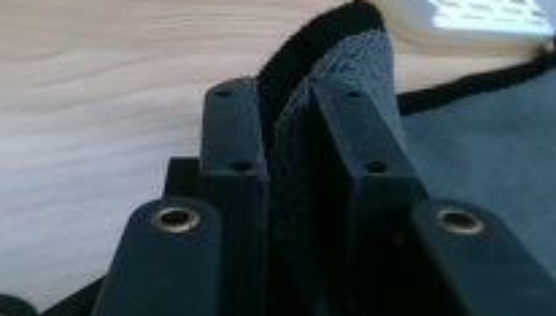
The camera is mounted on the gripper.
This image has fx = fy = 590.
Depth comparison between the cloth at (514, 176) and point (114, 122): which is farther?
The cloth at (514, 176)
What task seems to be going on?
gripping and lifting a cloth
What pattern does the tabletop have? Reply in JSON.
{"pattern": "wood grain"}
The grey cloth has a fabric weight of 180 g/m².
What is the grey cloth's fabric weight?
The grey cloth's fabric weight is 180 g/m².
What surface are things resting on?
They are resting on a pale, wood-look surface.
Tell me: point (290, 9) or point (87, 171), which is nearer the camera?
Point (87, 171)
